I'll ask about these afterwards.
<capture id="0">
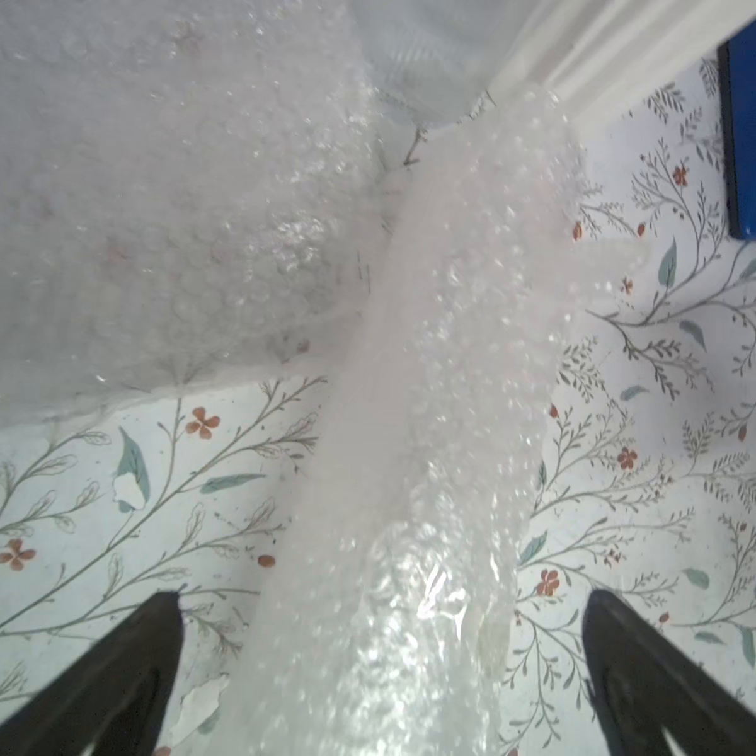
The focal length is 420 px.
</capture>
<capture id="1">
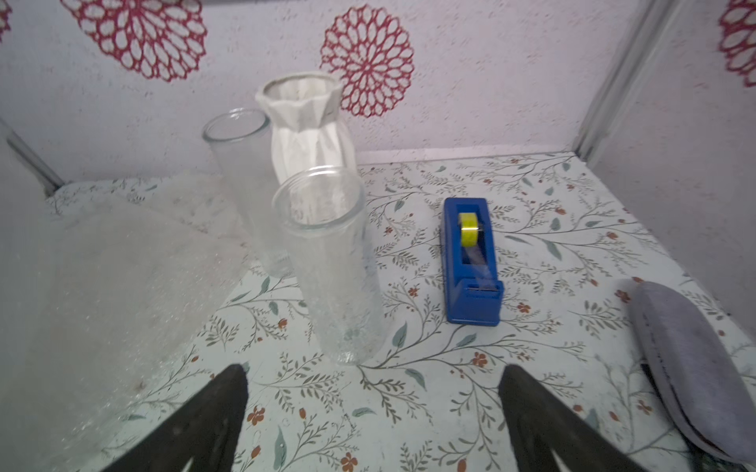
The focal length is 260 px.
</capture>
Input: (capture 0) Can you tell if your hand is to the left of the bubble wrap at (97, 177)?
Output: No
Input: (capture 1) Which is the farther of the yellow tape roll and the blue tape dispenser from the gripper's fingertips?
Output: The yellow tape roll
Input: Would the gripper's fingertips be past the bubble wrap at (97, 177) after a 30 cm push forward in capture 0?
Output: Yes
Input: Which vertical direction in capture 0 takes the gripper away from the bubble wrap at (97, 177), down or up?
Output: Down
